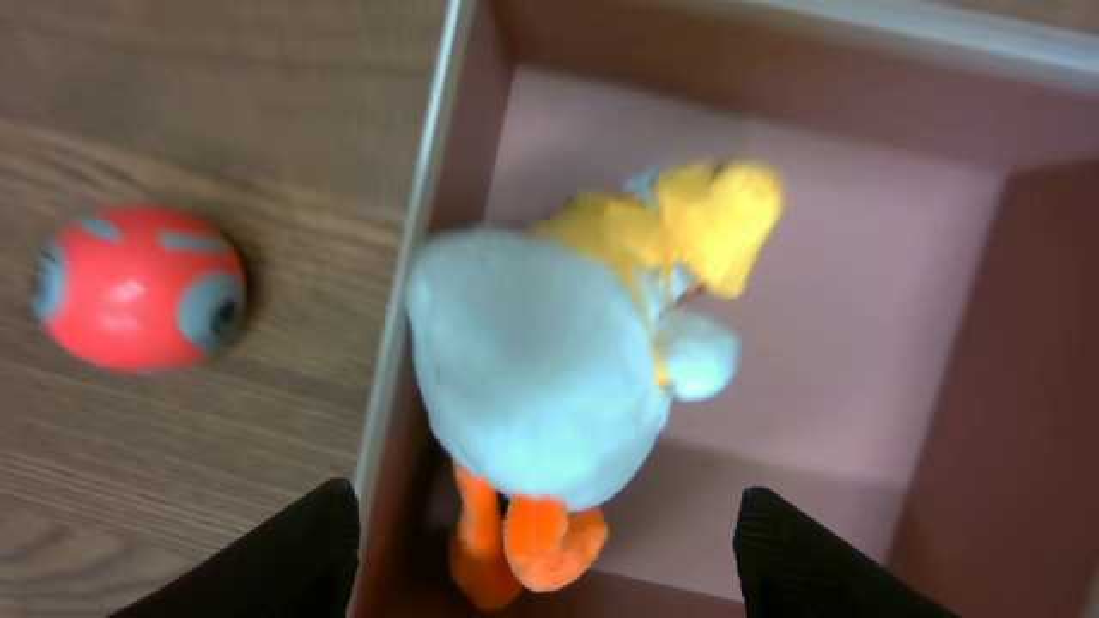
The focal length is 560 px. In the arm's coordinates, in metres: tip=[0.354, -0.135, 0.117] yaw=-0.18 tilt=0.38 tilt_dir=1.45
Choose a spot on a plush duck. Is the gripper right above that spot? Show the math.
Plush duck: at (562, 349)
Where the gripper would land: (551, 442)
Error right in the picture: about 0.003 m
Error up in the picture: about 0.022 m
Picture right, in the arm's axes = (cos(yaw), sin(yaw)) = (cos(-0.18), sin(-0.18)) = (0.984, -0.179)
Picture up, in the arm's axes = (-sin(yaw), cos(yaw)) = (0.179, 0.984)
Move = error right * picture right + error up * picture up = 0.003 * (0.984, -0.179) + 0.022 * (0.179, 0.984) = (0.007, 0.021) m
New position = tip + move = (0.354, -0.135) + (0.007, 0.021) = (0.361, -0.114) m
Distance to move = sqrt(0.007^2 + 0.021^2) = 0.022 m
Lined up (within 0.02 m)? 0.022 >= 0.02, so no
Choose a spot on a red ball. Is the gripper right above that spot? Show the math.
Red ball: at (139, 302)
Where the gripper would land: (551, 442)
Error right in the picture: about -0.127 m
Error up in the picture: about 0.030 m
Picture right, in the arm's axes = (cos(yaw), sin(yaw)) = (cos(-0.18), sin(-0.18)) = (0.984, -0.179)
Picture up, in the arm's axes = (-sin(yaw), cos(yaw)) = (0.179, 0.984)
Move = error right * picture right + error up * picture up = -0.127 * (0.984, -0.179) + 0.030 * (0.179, 0.984) = (-0.120, 0.052) m
New position = tip + move = (0.354, -0.135) + (-0.120, 0.052) = (0.234, -0.083) m
Distance to move = sqrt((-0.120)^2 + 0.052^2) = 0.131 m
Lined up (within 0.02 m)? 0.131 >= 0.02, so no
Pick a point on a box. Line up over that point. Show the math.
Box: at (905, 409)
Where the gripper would land: (551, 442)
Error right in the picture: about 0.137 m
Error up in the picture: about -0.014 m (measured parallel to the ground, though from here the point appears above the landing spot)
Picture right, in the arm's axes = (cos(yaw), sin(yaw)) = (cos(-0.18), sin(-0.18)) = (0.984, -0.179)
Picture up, in the arm's axes = (-sin(yaw), cos(yaw)) = (0.179, 0.984)
Move = error right * picture right + error up * picture up = 0.137 * (0.984, -0.179) + (-0.014) * (0.179, 0.984) = (0.132, -0.038) m
New position = tip + move = (0.354, -0.135) + (0.132, -0.038) = (0.486, -0.173) m
Distance to move = sqrt(0.132^2 + (-0.038)^2) = 0.137 m
Lined up before moving (within 0.02 m)? 0.137 >= 0.02, so no
